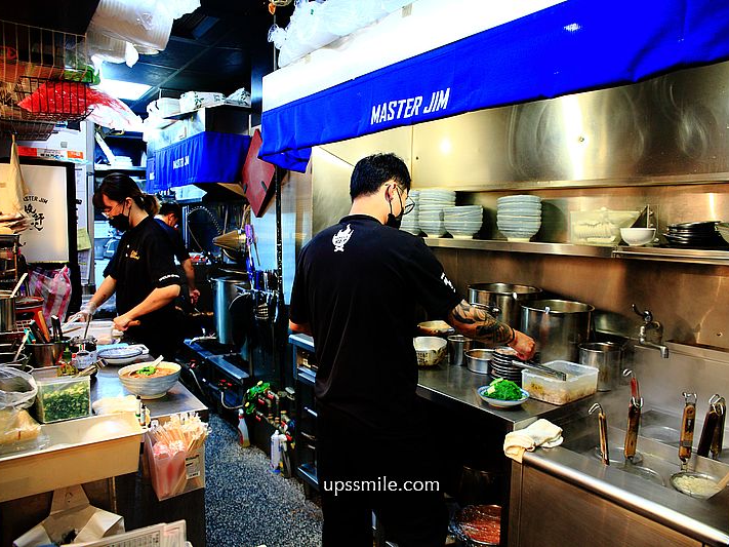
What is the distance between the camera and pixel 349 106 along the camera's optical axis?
8.94ft

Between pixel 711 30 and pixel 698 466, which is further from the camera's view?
pixel 698 466

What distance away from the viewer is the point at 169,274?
3.43m

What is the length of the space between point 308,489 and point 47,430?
205 centimetres

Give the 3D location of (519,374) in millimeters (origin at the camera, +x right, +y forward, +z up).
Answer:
(714, 2441, -463)

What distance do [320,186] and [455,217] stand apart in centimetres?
114

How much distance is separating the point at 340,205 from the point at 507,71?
2.11 m

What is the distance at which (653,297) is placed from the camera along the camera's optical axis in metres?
2.49

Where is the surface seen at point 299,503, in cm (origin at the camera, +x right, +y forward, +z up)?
(-41, 342, -146)

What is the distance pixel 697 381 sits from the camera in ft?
7.49

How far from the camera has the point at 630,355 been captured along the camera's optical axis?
98.1 inches

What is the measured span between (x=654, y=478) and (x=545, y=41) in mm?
1639

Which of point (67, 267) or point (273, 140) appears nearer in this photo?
point (273, 140)

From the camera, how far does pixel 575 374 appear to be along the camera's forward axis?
2.34 m

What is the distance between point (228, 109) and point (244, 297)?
1.84m

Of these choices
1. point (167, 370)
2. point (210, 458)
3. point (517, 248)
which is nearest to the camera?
point (167, 370)

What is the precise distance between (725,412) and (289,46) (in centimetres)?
298

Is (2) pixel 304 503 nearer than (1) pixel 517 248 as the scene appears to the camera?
No

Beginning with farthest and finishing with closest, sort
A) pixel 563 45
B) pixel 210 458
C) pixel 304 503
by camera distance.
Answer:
pixel 210 458 → pixel 304 503 → pixel 563 45

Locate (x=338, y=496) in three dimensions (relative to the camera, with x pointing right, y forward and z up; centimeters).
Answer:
(-10, 212, -88)

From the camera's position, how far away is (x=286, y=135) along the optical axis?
131 inches

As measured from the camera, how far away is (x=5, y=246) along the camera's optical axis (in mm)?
2744

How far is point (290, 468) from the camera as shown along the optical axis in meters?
3.75
